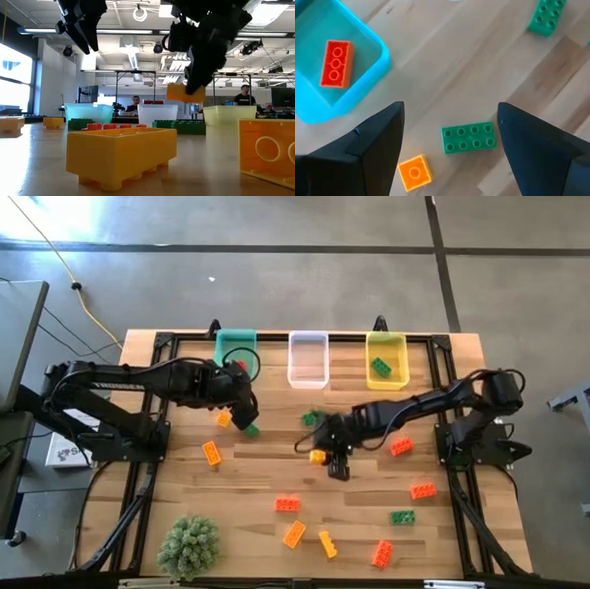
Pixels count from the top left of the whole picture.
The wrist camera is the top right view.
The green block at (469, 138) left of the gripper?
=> No.
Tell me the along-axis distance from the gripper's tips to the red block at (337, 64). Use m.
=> 0.195 m.
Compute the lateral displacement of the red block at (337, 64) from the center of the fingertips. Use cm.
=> Left: 14.5 cm.
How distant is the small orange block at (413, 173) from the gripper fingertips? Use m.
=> 0.189 m.
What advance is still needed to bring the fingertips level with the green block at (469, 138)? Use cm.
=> 12.8 cm.
